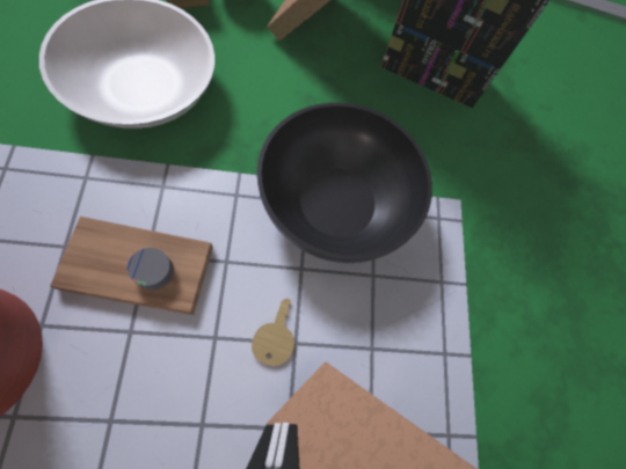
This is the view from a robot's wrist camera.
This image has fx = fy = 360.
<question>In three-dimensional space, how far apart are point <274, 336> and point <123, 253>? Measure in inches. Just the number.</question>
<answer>4</answer>
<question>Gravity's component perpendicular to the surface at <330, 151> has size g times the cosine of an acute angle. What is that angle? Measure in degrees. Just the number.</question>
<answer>36</answer>
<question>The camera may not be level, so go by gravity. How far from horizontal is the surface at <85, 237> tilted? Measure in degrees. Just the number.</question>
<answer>0</answer>
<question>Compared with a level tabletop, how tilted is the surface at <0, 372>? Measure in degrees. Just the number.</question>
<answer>90</answer>
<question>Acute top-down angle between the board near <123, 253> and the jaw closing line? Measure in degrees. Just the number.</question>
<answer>10</answer>
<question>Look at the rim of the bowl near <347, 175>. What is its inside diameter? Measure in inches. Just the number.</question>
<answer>4</answer>
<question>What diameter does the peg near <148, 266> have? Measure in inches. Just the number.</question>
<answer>1</answer>
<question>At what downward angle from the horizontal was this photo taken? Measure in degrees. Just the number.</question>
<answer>66</answer>
